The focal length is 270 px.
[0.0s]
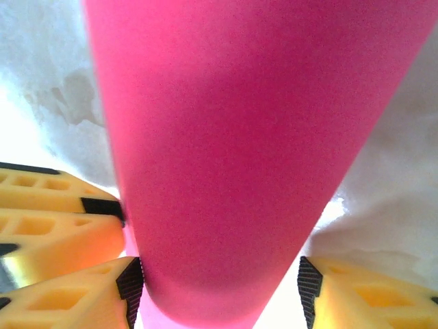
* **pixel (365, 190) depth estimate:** 3 inches
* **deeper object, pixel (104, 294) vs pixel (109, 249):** pixel (109, 249)
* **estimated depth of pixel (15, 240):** 3 inches
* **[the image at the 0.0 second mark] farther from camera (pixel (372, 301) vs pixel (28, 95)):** pixel (28, 95)
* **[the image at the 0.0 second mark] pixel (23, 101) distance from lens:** 7 inches
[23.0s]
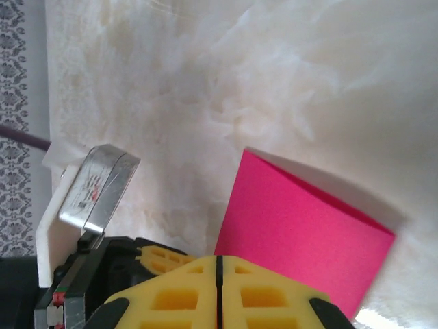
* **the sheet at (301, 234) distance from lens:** 5 inches
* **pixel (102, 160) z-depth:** 5 inches
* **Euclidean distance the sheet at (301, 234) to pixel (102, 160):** 4 inches
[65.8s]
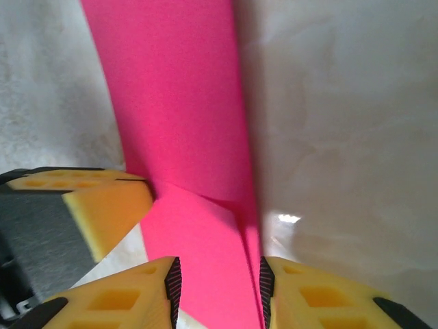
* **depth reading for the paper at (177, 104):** 4 inches
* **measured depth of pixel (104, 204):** 5 inches
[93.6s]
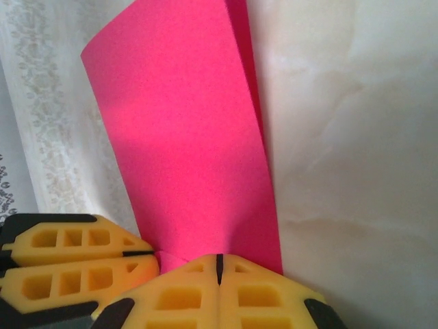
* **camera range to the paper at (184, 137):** 4 inches
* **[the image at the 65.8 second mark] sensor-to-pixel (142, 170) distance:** 6 inches
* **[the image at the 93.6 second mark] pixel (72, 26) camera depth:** 7 inches
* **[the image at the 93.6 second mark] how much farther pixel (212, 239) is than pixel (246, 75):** 1 inch
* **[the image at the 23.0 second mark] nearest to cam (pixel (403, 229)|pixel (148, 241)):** pixel (403, 229)
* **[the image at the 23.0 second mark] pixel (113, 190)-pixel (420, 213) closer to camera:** pixel (420, 213)
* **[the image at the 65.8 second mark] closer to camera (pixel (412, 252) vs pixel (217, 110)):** pixel (412, 252)
